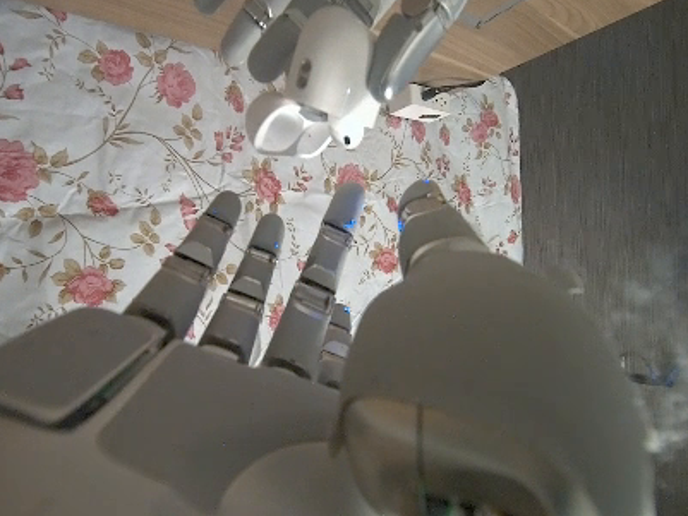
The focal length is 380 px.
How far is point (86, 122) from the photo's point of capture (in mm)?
549

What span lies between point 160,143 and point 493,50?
0.62 m

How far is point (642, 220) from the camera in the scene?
5.278 feet

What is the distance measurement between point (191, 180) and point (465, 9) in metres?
0.51

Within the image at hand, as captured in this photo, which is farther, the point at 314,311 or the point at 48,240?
the point at 48,240

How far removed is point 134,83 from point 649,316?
1936 mm

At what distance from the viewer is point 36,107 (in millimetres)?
514

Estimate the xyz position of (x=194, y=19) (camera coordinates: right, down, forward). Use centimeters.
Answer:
(-22.6, -33.0, 57.5)

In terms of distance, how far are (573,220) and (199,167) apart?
1.69m

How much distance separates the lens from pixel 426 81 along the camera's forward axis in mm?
875

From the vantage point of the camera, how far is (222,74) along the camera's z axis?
2.192ft

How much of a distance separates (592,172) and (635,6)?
1198 mm

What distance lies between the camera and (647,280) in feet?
5.33

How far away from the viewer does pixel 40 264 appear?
51.2 cm

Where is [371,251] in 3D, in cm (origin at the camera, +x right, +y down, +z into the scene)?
(5.8, -1.2, 86.0)

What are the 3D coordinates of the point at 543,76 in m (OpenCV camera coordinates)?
(0.834, -0.706, 1.726)

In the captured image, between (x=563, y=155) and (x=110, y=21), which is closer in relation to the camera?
(x=110, y=21)

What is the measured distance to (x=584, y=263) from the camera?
1.77 meters

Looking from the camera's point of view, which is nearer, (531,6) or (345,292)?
(531,6)

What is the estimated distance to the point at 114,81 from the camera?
57.1 cm

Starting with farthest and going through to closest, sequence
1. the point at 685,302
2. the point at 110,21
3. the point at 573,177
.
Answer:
the point at 573,177, the point at 685,302, the point at 110,21

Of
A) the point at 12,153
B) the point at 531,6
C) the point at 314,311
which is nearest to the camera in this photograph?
the point at 314,311

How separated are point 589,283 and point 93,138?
6.281 feet
